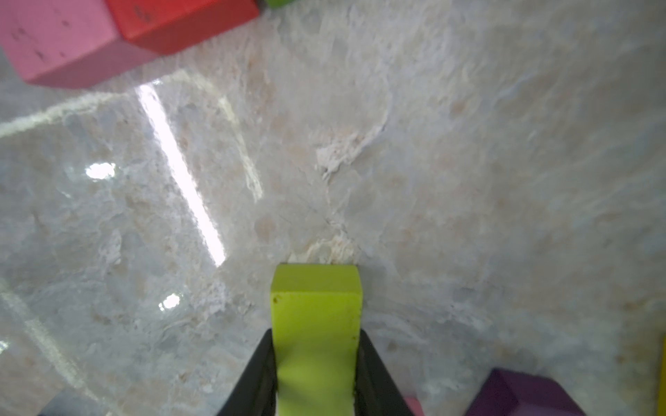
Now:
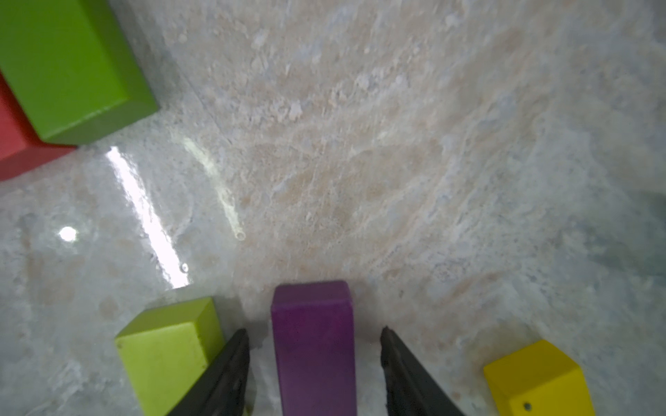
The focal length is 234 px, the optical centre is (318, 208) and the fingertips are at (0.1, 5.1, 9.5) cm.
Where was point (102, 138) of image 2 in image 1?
[291, 3]
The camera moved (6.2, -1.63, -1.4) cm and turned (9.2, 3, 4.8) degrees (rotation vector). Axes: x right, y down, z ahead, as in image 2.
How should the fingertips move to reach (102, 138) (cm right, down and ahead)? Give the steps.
Match in image 1: (291, 3)
Lens distortion: small
Corrected for the turn = (291, 3) rotated by (-9.2, -3, -4.8) degrees = (268, 63)
Shift in x = 268 − 102 = 166 px
Pixels from centre = 268 − 318 = -50 px
Depth = (focal length × move right − pixels from centre × move ahead) / shift = (234 × 6.2 − (-50) × (-1.4)) / 166 = (1450.8 − 70) / 166 = 1380.8 / 166 = 8.3 cm
Right of the camera ≈ -7.7 cm
Down from the camera ≈ -2.3 cm
From the fingertips = (right, down, depth) − fingertips = (-7.7, -2.3, 8.3) − (0.1, 5.1, 9.5) = (-7.8, -7.4, -1.2) cm
Is that point where the fingertips would close? no
